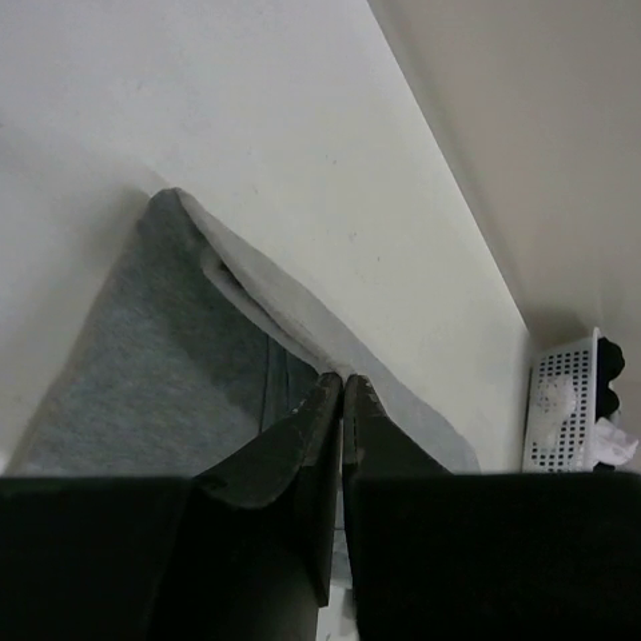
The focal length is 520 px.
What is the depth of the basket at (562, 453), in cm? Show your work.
Physical size ≈ 10.3 cm
Edge pixels: (528, 399), (595, 401)
Size in the image = √((595 - 528)² + (401 - 399)²) = 67 px
Distance = focal length × physical size / size in the image = 520 × 10.3 / 67 = 79.9 cm
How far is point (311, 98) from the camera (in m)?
0.381
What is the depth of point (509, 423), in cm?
74.1
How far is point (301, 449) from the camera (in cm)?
9.0
